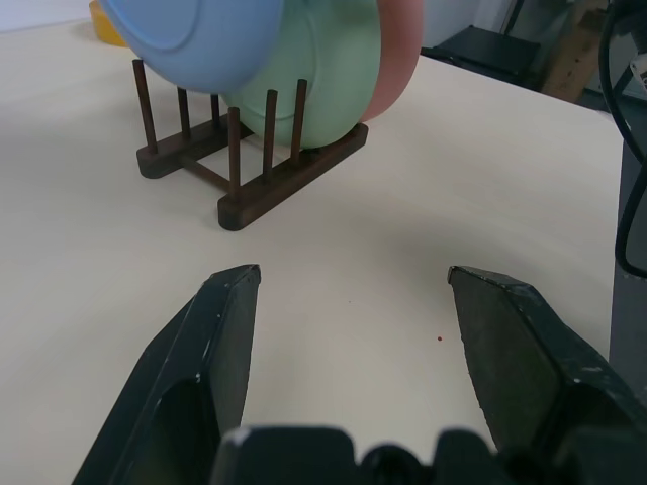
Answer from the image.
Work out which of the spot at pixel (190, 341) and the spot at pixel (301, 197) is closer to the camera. the spot at pixel (190, 341)
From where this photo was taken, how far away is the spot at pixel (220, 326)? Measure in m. approx. 0.068 meters
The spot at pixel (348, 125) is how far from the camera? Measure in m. approx. 0.352 meters
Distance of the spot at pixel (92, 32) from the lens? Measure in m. approx. 0.573 meters
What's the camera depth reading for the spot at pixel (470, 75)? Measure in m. approx. 0.660 meters
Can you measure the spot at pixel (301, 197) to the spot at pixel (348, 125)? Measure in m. approx. 0.076 meters
